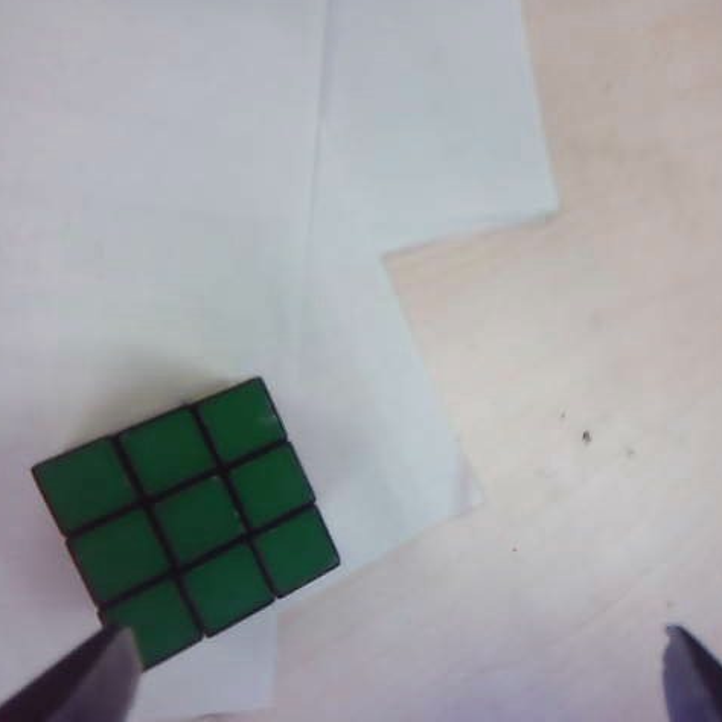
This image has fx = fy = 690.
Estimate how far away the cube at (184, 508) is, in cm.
17.3
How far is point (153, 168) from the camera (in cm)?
22.8
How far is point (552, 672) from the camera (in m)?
0.28
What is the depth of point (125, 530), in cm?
16.8
